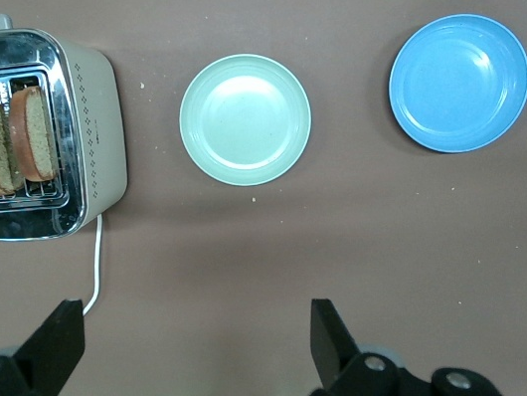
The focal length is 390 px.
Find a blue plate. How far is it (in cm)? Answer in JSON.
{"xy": [459, 78], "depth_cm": 56.9}
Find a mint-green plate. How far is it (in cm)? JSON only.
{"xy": [245, 111], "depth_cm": 60.0}
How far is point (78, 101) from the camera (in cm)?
45.6
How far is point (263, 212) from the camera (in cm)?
62.9
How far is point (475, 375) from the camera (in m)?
0.10
